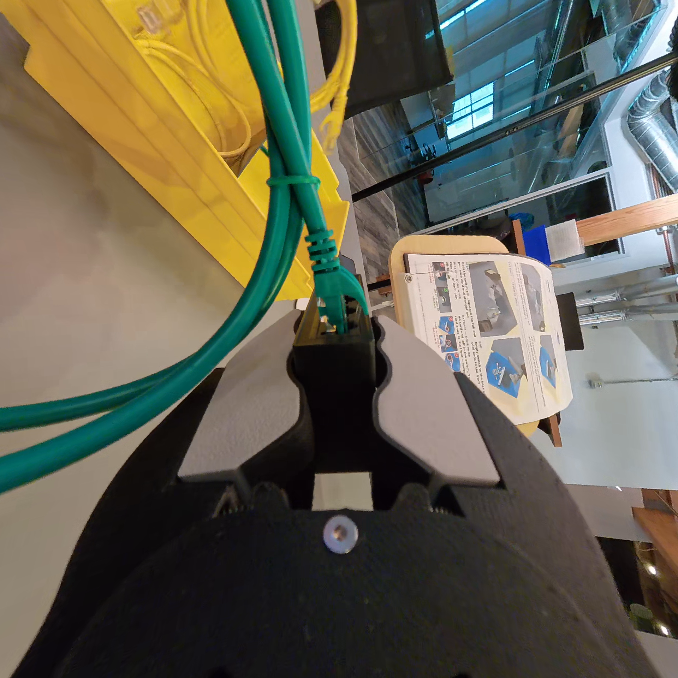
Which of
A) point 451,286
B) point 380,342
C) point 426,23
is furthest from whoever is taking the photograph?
point 426,23

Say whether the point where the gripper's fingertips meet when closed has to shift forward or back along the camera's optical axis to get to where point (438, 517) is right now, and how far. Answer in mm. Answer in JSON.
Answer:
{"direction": "back", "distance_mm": 92}

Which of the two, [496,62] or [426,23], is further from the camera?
[496,62]

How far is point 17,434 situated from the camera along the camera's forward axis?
0.18m

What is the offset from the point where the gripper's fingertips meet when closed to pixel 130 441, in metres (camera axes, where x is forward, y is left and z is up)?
(0.086, 0.169, -0.093)

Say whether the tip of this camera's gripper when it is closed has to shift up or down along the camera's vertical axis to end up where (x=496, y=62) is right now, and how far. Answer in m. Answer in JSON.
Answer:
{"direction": "up", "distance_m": 4.682}

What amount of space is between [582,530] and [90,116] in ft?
1.19

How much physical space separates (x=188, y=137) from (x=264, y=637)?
285 mm

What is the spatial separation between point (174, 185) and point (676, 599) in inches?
354.37

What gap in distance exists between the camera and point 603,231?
217.5cm

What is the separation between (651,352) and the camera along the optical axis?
3.50m

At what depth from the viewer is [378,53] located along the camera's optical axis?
1015 millimetres

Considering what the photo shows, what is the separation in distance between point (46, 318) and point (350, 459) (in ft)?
0.78

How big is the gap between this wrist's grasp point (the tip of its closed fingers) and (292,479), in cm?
8.4

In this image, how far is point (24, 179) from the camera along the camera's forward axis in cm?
19.9

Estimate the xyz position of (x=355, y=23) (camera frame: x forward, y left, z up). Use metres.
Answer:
(0.204, -0.012, 0.227)

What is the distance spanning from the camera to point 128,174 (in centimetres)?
26.2

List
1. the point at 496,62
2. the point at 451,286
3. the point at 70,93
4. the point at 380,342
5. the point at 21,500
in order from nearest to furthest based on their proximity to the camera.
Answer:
the point at 380,342
the point at 21,500
the point at 70,93
the point at 451,286
the point at 496,62

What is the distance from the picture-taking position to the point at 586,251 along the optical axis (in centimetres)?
356.4

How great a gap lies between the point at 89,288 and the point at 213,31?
0.32 m

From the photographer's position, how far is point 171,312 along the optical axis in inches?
10.91

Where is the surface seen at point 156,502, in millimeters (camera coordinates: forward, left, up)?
(57, 36, -33)

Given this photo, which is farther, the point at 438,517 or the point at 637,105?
the point at 637,105

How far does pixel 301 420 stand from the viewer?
74 millimetres

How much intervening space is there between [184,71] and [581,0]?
247.34 inches

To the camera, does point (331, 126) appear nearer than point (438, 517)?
No

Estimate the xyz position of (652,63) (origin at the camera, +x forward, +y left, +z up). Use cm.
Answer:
(123.7, -136.4, 119.7)
